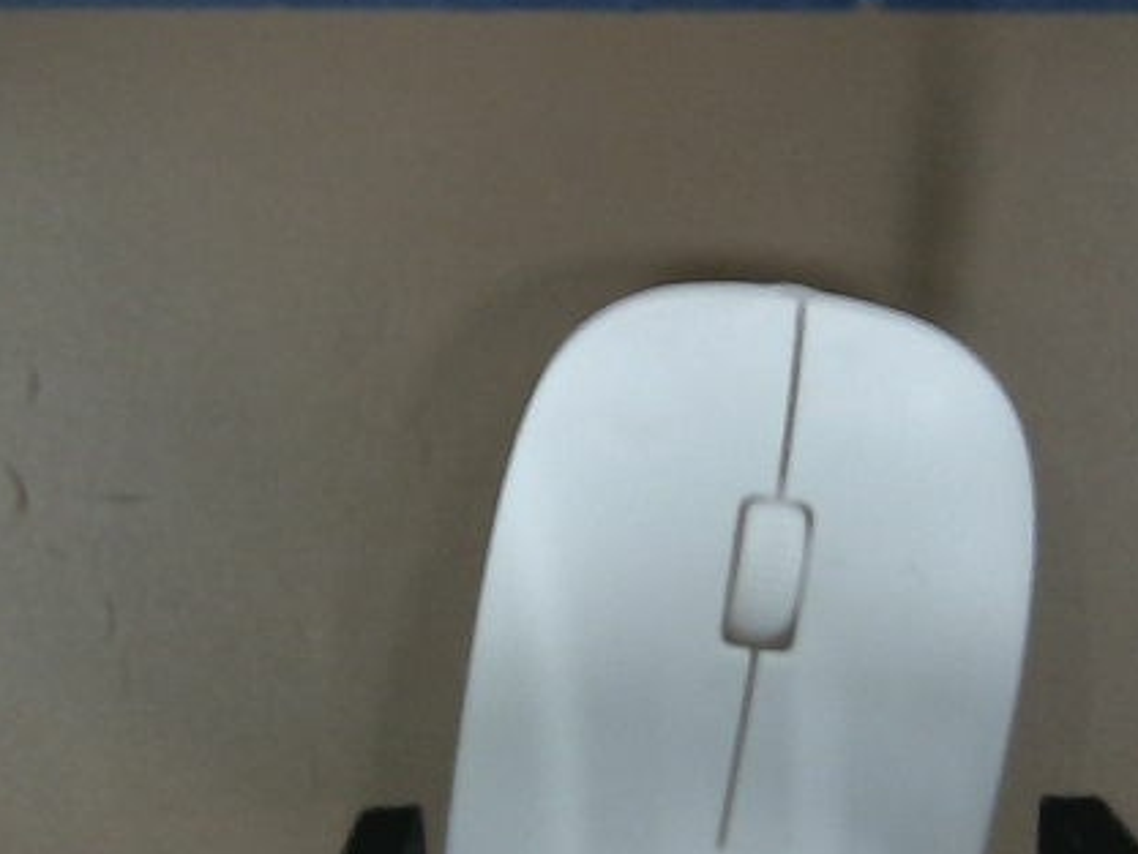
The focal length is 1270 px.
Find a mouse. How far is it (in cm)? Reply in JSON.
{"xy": [757, 574], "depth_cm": 13.2}
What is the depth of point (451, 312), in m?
0.14
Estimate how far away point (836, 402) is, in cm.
13.1
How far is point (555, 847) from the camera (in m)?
0.14
